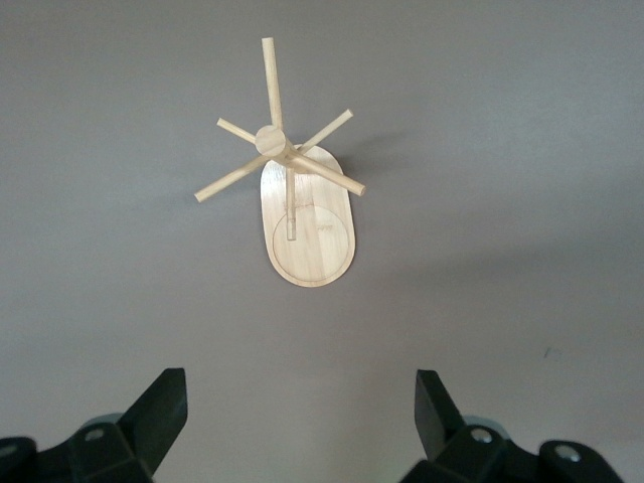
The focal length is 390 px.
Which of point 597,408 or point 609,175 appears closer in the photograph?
point 609,175

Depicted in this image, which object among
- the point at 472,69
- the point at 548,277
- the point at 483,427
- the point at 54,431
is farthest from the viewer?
the point at 54,431

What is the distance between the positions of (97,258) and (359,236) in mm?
424

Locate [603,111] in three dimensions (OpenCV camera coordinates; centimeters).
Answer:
(41.8, -20.2, 58.0)

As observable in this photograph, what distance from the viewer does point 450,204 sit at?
603 mm

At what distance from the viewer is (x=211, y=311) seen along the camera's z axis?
0.633m

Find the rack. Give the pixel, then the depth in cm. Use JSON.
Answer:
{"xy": [312, 242], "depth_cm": 60.6}

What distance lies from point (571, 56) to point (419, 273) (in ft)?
1.282

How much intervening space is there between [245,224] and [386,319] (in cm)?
27.2

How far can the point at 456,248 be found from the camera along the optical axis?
2.006 feet

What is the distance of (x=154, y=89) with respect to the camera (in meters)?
0.590

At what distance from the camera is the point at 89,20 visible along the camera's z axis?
0.579 meters

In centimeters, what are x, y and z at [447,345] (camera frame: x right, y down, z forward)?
(19.8, 16.2, 63.2)

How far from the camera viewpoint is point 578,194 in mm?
597

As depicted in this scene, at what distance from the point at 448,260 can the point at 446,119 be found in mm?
216

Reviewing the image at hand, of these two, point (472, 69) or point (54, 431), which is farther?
point (54, 431)

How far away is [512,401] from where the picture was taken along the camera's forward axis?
0.643 metres

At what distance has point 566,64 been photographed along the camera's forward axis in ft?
1.880
